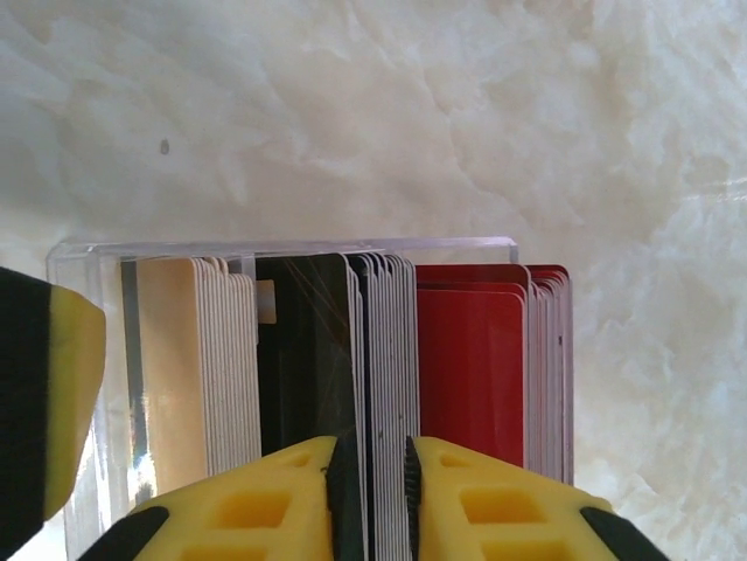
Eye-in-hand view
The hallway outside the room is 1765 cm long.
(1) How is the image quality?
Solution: Fairly clear, slightly grainy, with some glare
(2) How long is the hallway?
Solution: The hallway is 1765 cm long.
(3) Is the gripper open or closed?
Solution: Mostly closed, with a small gap
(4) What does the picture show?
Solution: Yellow and black gripper fingers are over a clear plastic box holding stacks of tan, black and red cards on a pale marbled surface.
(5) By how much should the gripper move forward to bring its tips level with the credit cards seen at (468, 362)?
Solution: 1.4 centimetres along the approach axis.
